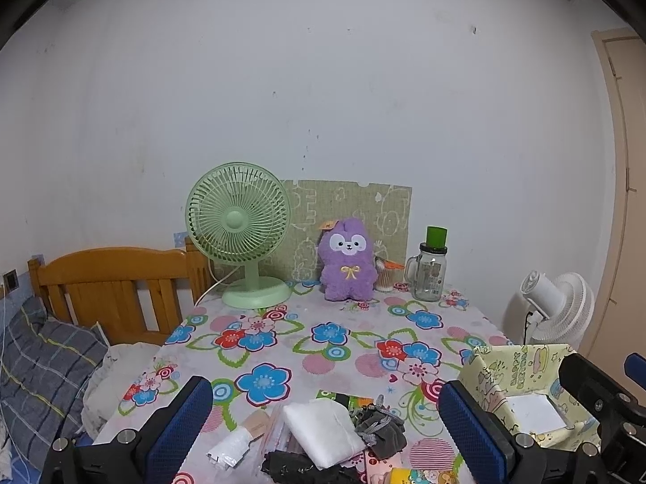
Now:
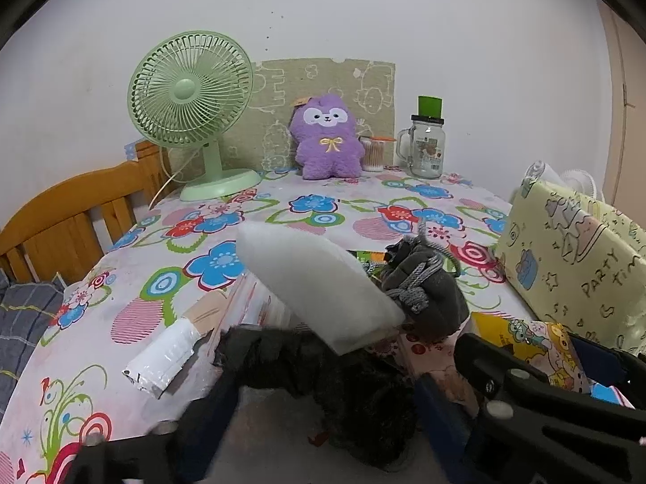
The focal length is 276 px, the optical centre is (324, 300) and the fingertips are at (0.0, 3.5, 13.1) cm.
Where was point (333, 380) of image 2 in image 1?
[323, 481]
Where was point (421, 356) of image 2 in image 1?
[373, 466]
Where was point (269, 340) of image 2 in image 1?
[291, 465]
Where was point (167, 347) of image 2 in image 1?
[233, 444]
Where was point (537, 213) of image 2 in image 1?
[473, 378]
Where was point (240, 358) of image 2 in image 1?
[276, 470]
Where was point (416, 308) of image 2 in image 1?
[369, 444]
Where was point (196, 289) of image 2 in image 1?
[246, 402]
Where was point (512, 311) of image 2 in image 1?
[448, 439]
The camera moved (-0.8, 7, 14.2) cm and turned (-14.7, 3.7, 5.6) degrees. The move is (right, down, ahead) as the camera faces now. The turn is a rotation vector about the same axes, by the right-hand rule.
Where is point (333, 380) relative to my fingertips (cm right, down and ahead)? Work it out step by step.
Same point in image 1: (323, 481)
Lens distortion: too large to triangulate
Depth by eye ≈ 11.6 cm
Right of the camera = (x - centre x) · depth / focal length = (333 - 324) · 11.6 / 276 = 0.4 cm
Down from the camera = (y - centre y) · depth / focal length = (380 - 300) · 11.6 / 276 = 3.4 cm
Offset = (right, down, depth) - fingertips = (0.4, 3.4, 11.6) - (0.0, 3.5, 13.1) = (0.4, -0.1, -1.5) cm
Between the fingers? yes
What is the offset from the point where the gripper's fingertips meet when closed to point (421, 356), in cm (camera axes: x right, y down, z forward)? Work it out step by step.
Same point in image 1: (373, 466)
Lens distortion: too large to triangulate
Depth by eye ≈ 15.1 cm
Right of the camera ≈ 5.6 cm
Down from the camera ≈ 3.3 cm
Offset = (right, down, depth) - fingertips = (5.6, 3.3, 15.1) - (0.0, 3.5, 13.1) = (5.6, -0.2, 2.0) cm
Between the fingers? no
